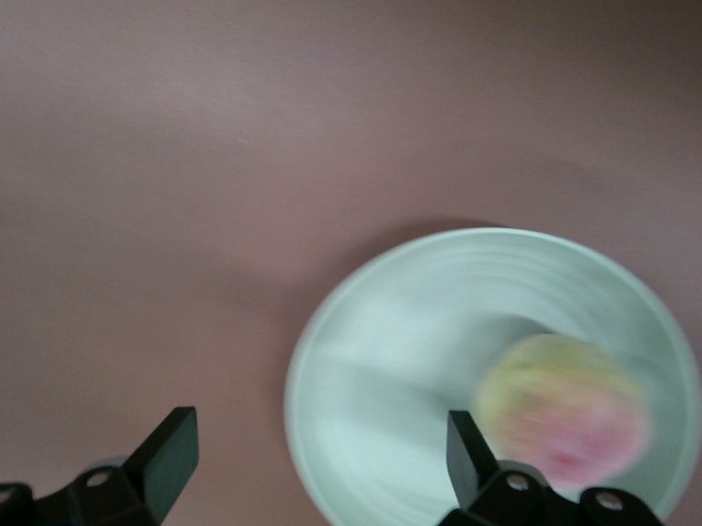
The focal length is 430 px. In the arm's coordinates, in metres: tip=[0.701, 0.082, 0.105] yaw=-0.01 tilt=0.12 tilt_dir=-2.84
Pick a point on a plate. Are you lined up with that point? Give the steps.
Plate: pixel (396, 350)
Spot straight below the gripper: (351, 340)
Gap right in the picture ~ 0.027 m
Gap up in the picture ~ -0.008 m
Picture right, in the arm's axes = (cos(yaw), sin(yaw)) = (cos(-0.01), sin(-0.01)) = (1.000, -0.010)
Picture up, in the arm's axes = (-sin(yaw), cos(yaw)) = (0.010, 1.000)
Move = gap right * picture right + gap up * picture up = 0.027 * (1.000, -0.010) + (-0.008) * (0.010, 1.000) = (0.027, -0.008) m
New position = tip + move = (0.701, 0.082) + (0.027, -0.008) = (0.728, 0.074) m
Length of the move = sqrt(0.027**2 + (-0.008)**2) = 0.028 m
Lined up (within 0.02 m)? 0.028 >= 0.02, so no
